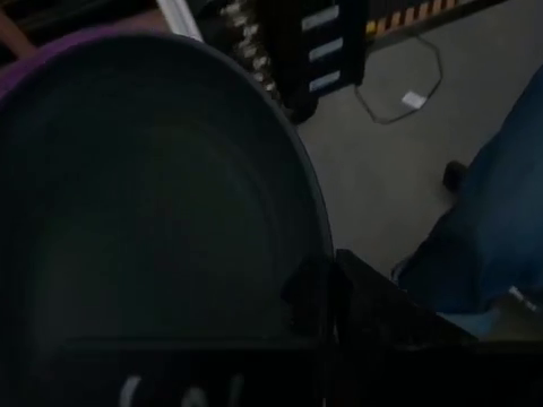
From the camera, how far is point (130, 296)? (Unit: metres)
~0.142 metres
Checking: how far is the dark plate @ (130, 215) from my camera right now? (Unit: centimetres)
~14.6 centimetres
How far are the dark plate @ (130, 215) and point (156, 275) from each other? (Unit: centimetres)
~2.5 centimetres
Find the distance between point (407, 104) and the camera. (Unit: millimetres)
~1242 millimetres
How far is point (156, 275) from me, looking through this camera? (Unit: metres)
~0.143 metres
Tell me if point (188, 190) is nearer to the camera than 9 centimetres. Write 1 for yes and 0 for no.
0
